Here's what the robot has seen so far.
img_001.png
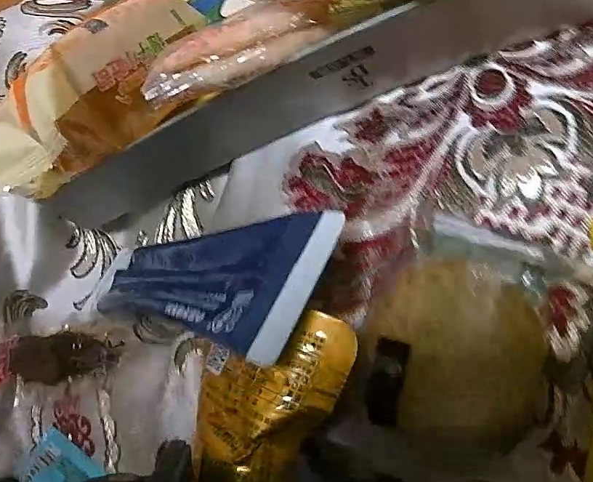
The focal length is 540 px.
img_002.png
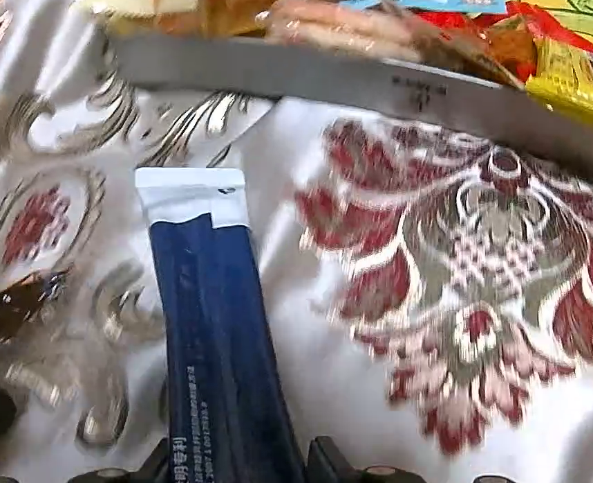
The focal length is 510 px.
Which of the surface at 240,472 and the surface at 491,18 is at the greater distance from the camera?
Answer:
The surface at 491,18
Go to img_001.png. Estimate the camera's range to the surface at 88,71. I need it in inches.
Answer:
7.9 inches
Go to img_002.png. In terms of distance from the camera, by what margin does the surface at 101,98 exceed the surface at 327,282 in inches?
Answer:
3.4 inches
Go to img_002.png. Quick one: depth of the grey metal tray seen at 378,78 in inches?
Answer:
8.6 inches
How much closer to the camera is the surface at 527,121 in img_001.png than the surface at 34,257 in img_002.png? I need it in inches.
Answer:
1.7 inches
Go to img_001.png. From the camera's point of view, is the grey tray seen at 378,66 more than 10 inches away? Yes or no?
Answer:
No
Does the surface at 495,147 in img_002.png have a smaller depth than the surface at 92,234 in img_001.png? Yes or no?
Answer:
Yes
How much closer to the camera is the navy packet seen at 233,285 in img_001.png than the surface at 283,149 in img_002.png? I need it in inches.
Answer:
2.8 inches
